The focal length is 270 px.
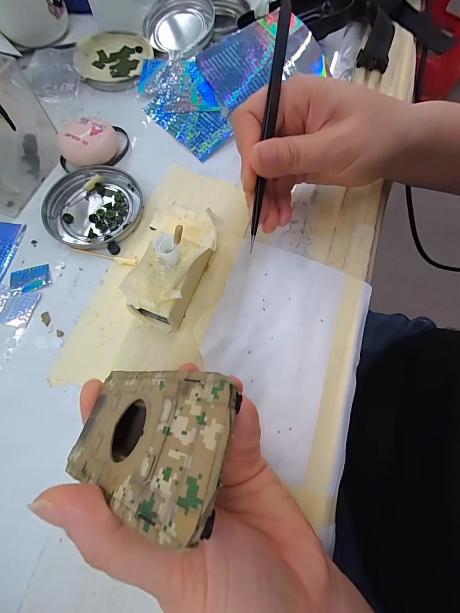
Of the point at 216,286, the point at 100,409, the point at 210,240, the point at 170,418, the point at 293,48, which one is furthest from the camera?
the point at 293,48

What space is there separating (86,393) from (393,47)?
41.8 cm

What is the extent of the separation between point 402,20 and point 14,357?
51.3 centimetres

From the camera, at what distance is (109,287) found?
210 mm

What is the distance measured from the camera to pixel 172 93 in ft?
0.881

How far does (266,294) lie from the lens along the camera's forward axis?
208 mm

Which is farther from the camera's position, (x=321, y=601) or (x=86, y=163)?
(x=86, y=163)

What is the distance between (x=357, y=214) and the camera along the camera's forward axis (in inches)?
9.18

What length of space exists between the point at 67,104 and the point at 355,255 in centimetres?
30.6

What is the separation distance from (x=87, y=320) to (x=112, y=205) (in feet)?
0.334

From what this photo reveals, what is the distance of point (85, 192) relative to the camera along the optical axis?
238 millimetres

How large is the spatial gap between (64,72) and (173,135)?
135mm

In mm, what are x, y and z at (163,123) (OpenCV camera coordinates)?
(-64, -179, 267)

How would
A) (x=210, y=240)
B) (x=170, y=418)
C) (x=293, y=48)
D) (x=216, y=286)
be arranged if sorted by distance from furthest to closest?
(x=293, y=48) → (x=216, y=286) → (x=210, y=240) → (x=170, y=418)

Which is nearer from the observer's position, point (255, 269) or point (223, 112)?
point (255, 269)

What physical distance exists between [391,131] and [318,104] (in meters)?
0.049

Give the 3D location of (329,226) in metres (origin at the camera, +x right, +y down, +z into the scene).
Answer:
(0.082, -0.067, 0.227)

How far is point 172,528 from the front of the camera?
7.5 cm

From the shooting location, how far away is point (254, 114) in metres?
0.161

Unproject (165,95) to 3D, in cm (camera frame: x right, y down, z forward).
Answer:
(-6.4, -20.8, 27.0)

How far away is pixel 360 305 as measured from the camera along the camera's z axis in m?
0.206

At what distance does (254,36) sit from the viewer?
0.265m

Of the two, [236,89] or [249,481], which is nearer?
[249,481]
